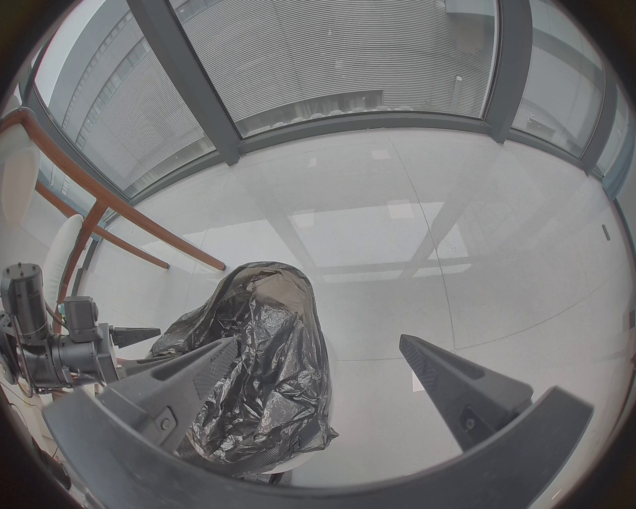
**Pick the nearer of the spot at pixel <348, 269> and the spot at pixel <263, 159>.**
The spot at pixel <348, 269>.

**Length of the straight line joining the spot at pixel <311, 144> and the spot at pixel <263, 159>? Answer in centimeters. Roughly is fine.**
24 centimeters.

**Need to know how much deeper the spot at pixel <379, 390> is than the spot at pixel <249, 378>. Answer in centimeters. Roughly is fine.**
15 centimeters.

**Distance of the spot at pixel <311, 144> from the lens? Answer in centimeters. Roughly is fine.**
72 centimeters.

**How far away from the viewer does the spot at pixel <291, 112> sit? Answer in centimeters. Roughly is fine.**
71 centimeters.

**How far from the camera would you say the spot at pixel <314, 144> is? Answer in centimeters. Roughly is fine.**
72 centimeters.

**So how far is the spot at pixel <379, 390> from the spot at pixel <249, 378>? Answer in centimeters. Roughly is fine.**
30 centimeters.

